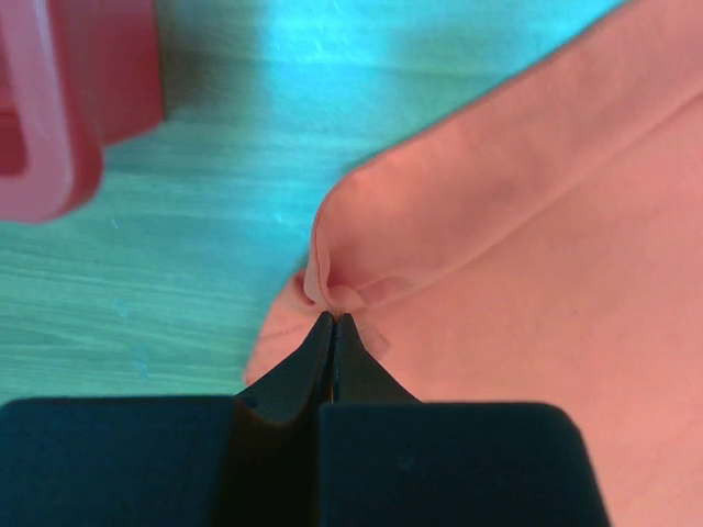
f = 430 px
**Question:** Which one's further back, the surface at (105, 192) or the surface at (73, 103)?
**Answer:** The surface at (105, 192)

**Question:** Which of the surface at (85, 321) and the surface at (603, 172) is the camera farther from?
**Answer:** The surface at (85, 321)

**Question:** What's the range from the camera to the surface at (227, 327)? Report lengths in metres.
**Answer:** Approximately 0.225 metres

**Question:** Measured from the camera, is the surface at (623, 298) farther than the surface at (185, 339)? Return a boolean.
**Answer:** False

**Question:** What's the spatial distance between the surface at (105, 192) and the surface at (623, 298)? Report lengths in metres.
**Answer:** Approximately 0.240 metres

